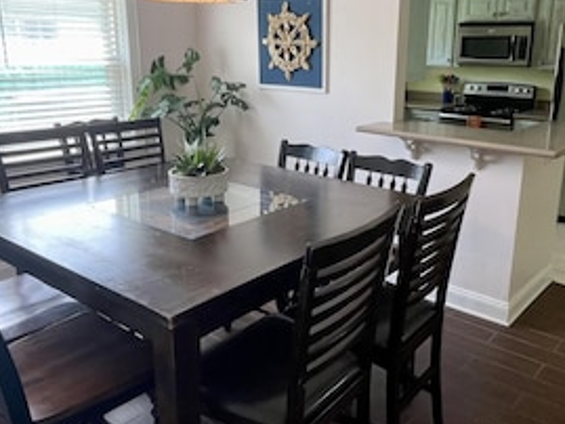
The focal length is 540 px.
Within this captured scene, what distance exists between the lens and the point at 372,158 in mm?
2497

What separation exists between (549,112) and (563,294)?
80.8 inches

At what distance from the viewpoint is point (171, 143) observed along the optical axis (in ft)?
14.3

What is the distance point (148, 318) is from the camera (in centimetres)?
135

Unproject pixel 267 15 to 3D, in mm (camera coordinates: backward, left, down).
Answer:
(-3736, 84, -1387)

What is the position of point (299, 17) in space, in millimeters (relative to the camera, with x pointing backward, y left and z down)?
(-3534, -130, -1304)

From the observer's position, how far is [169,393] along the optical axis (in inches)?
53.6

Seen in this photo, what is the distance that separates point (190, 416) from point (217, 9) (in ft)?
11.1

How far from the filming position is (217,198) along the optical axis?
216 centimetres

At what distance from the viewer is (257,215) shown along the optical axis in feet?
6.66

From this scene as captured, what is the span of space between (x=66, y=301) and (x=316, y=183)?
43.2 inches

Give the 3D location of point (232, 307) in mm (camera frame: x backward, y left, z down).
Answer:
(-1474, 125, 250)

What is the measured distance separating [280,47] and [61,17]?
4.75 ft

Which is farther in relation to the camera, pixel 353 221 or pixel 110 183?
pixel 110 183

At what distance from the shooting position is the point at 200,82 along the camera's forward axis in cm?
436

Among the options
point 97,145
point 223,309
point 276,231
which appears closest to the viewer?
point 223,309

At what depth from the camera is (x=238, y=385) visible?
5.17ft

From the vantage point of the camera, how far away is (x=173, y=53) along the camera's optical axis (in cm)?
420

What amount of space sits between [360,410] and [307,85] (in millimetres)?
2429

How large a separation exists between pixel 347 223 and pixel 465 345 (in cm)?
125

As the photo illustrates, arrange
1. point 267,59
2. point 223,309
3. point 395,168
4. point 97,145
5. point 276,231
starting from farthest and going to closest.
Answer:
point 267,59
point 97,145
point 395,168
point 276,231
point 223,309

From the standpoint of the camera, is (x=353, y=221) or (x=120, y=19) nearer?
(x=353, y=221)

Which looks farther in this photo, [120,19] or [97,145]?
[120,19]
